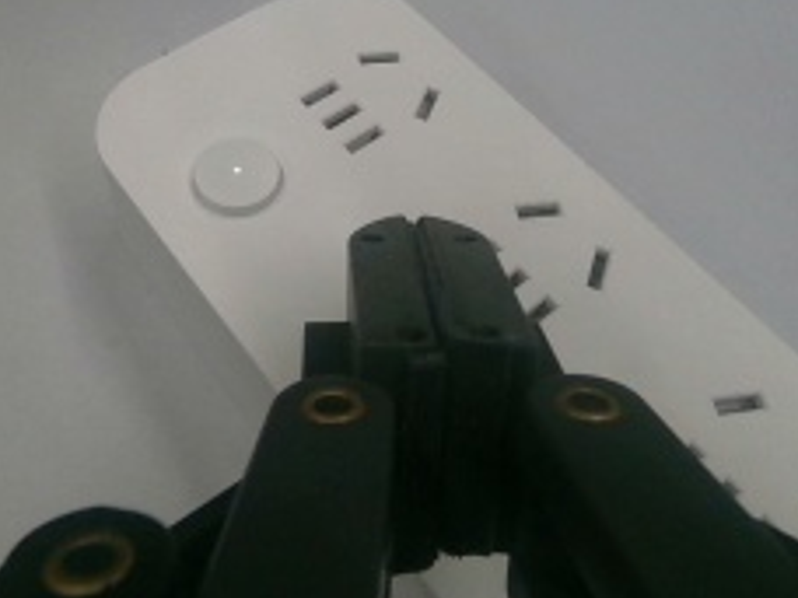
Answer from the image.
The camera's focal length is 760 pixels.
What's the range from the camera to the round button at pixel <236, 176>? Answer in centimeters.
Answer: 12.9 cm
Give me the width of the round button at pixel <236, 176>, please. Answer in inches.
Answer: 0.6 in
